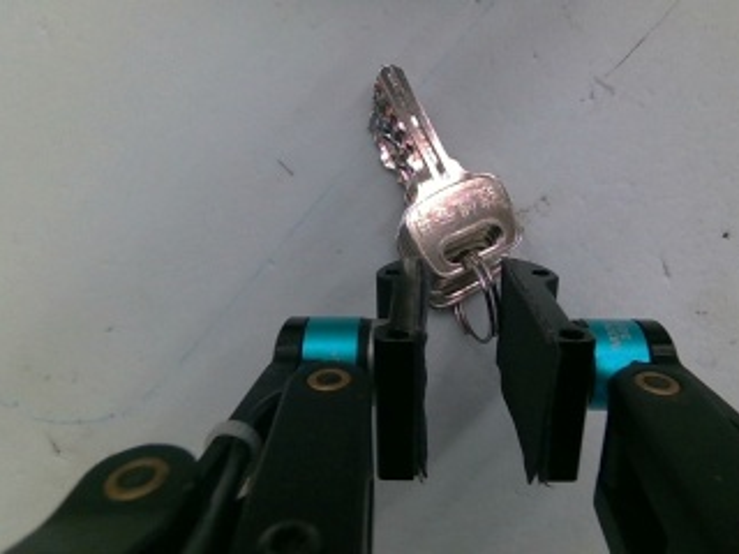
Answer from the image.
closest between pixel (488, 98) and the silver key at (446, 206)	The silver key at (446, 206)
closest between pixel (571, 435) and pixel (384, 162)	Pixel (571, 435)
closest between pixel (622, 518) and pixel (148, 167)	Pixel (622, 518)
